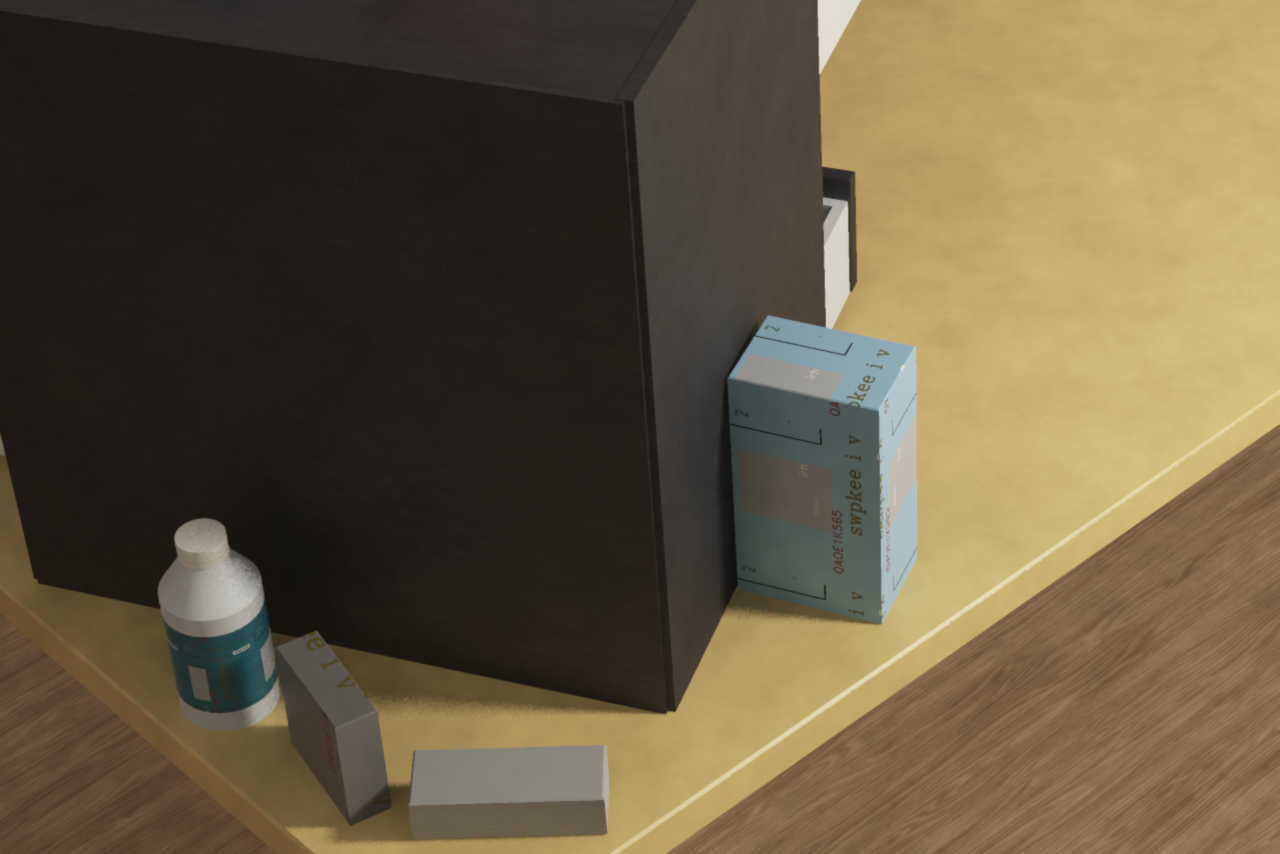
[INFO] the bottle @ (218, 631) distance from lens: 1.90 m
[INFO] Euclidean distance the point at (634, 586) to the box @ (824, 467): 0.14 m
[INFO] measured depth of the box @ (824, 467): 1.93 m
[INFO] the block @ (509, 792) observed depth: 1.86 m
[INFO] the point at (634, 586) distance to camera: 1.89 m
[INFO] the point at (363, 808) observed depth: 1.88 m
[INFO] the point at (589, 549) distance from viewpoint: 1.88 m
